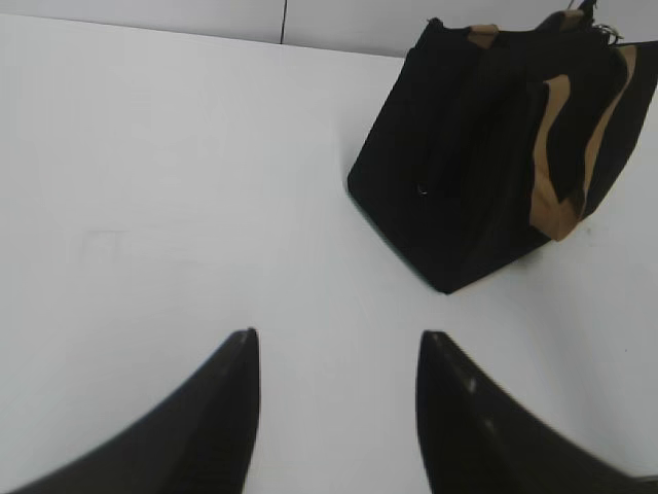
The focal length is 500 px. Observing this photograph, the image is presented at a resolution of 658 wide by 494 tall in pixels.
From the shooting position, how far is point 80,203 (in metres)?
0.45

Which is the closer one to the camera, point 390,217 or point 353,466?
point 353,466

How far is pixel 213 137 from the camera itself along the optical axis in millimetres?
541

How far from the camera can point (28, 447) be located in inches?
12.50

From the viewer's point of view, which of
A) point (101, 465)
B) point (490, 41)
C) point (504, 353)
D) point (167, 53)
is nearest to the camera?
point (101, 465)

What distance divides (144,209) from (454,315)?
0.955 feet

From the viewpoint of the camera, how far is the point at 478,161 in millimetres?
357

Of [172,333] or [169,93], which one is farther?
[169,93]

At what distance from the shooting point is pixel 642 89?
1.239ft

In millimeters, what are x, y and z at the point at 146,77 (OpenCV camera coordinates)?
(-216, -180, 592)

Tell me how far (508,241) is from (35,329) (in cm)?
36.4

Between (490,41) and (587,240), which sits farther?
(587,240)

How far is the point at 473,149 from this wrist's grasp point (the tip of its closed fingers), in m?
0.27

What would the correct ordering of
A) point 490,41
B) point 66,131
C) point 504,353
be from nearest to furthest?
1. point 490,41
2. point 504,353
3. point 66,131

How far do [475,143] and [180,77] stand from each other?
39.4 cm

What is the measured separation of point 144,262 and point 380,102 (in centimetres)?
36.3

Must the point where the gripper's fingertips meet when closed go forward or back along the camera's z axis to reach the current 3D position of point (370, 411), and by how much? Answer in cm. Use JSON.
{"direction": "forward", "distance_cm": 24.6}

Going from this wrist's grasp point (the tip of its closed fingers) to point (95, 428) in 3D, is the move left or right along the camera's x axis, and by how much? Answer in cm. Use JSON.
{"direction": "left", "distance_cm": 15.6}

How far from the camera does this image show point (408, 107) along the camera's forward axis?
0.38 metres

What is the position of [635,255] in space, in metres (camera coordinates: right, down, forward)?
(0.307, 0.024, 0.515)

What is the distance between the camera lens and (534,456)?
0.07 m

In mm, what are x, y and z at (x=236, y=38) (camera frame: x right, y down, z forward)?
(-128, -262, 686)

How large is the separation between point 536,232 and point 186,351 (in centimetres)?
29.5

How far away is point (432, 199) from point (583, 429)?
20.6cm

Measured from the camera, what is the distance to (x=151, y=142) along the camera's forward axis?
51.9 centimetres

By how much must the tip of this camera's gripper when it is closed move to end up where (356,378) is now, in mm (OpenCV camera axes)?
(16, 77, 261)

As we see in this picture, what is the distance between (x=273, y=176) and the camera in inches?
20.30
